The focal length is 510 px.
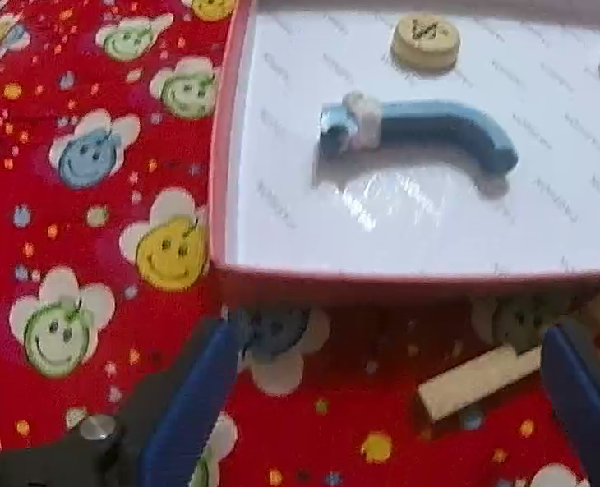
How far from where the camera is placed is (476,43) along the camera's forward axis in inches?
8.67

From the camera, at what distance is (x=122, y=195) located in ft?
0.605

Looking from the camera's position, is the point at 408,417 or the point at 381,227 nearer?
the point at 408,417

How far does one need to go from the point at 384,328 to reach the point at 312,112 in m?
0.092

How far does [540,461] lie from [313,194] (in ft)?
0.393

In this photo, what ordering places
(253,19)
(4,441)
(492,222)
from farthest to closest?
(253,19)
(492,222)
(4,441)

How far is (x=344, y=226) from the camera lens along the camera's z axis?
17.3 cm

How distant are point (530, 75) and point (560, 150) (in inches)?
1.82

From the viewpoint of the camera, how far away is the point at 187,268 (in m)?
0.171

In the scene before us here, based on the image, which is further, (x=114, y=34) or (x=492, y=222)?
(x=114, y=34)

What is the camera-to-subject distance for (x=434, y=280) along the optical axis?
0.130 meters

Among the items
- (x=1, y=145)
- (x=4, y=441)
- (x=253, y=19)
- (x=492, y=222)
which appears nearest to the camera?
(x=4, y=441)

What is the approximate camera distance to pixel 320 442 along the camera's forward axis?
0.145 m

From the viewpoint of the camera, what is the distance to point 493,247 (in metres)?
0.168

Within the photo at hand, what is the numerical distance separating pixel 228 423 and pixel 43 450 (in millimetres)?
79

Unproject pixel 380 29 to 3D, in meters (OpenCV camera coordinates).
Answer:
(0.037, -0.103, 0.225)

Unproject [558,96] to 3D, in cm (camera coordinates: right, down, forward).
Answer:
(11.8, -6.7, 20.3)

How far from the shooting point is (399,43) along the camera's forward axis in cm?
20.8

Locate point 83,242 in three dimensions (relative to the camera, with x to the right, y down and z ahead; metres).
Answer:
(-0.081, 0.001, 0.175)

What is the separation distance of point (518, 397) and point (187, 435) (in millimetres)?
107

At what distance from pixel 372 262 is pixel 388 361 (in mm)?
34

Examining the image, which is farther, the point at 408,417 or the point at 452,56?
the point at 452,56

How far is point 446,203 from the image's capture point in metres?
0.177
